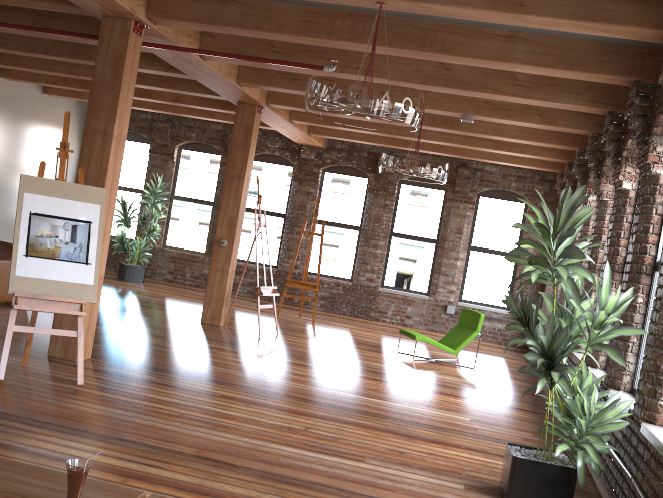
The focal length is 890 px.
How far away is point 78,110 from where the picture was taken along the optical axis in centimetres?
1732

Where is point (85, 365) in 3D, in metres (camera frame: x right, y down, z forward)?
(-2.18, 1.03, 7.80)

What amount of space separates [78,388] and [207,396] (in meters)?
1.09

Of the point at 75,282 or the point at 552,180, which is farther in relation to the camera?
the point at 552,180

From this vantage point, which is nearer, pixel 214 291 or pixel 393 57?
pixel 393 57

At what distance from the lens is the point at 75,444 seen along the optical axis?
5.31 meters

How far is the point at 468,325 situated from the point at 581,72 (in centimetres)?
597

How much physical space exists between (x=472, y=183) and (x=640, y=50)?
9324 millimetres

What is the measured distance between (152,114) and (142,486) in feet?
44.5

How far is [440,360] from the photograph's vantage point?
41.6 feet

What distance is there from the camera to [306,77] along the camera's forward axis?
34.6 feet

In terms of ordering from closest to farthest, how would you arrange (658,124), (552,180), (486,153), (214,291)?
1. (658,124)
2. (214,291)
3. (486,153)
4. (552,180)

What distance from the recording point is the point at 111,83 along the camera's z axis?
785 cm

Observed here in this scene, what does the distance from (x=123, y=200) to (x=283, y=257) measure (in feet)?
10.5

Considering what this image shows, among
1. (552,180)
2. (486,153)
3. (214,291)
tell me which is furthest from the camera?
(552,180)

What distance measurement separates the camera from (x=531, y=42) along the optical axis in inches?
285

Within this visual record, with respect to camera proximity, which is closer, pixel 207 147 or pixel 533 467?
pixel 533 467

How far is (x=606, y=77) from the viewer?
23.6 feet

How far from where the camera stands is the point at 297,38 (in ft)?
25.2

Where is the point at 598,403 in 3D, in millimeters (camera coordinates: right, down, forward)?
(1777, 1028, 5940)

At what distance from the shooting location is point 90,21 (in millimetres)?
9453

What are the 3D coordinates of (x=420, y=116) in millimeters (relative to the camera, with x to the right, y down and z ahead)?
(596, -890, 6007)

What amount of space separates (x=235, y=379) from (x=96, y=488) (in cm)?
552
